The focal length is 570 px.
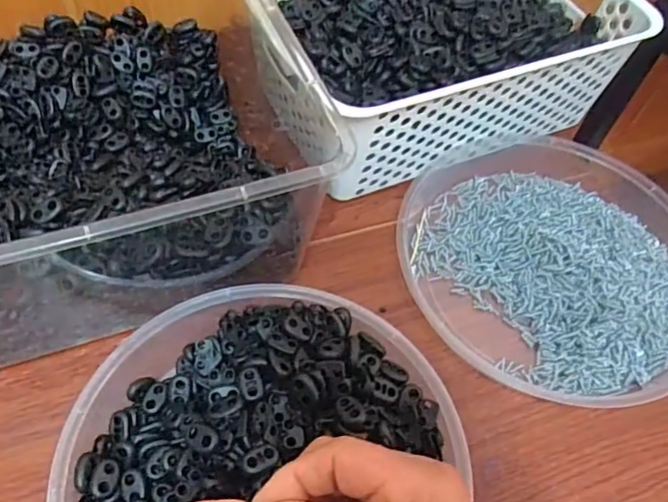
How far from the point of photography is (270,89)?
1.678 ft

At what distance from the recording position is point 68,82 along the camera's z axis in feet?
1.48

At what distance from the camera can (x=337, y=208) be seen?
1.560 ft

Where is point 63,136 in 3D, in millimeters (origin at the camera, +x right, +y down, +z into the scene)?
(-213, -90, 444)

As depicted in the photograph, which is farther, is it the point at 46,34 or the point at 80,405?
the point at 46,34

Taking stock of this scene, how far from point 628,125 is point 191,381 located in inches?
40.88

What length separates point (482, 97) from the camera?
43.2 cm

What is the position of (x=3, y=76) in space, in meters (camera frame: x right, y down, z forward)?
(-0.259, -0.137, 0.442)

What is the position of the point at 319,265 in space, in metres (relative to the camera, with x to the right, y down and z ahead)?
(-0.012, 0.012, 0.444)

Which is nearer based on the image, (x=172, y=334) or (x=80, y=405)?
(x=80, y=405)

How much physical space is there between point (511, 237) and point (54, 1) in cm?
45.7

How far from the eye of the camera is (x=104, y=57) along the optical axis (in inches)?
18.36

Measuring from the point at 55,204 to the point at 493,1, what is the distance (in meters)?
0.39

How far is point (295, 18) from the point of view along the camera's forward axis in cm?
46.7

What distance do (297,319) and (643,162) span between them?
3.397ft

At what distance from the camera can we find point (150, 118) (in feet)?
1.53

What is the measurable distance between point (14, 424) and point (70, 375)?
43 mm

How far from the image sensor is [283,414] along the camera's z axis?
0.33 meters

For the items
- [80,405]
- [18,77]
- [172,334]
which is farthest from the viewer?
[18,77]

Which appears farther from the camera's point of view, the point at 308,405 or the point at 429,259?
the point at 429,259

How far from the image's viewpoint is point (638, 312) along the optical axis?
40.9cm

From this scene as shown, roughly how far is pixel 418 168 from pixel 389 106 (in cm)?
9.7

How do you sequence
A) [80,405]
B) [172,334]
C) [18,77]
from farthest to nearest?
[18,77], [172,334], [80,405]
